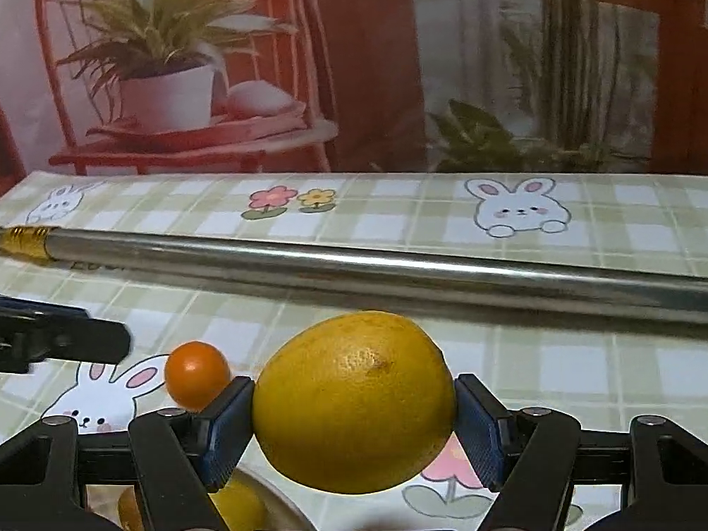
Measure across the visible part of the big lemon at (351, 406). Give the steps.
Real size ≈ 4.9 cm
Opposite edges: (264, 450), (443, 361)
Size in pixels = sqrt((443 - 264)^2 + (450 - 361)^2) = 200 px
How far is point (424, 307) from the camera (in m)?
0.32
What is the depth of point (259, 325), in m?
0.33
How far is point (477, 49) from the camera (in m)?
0.58
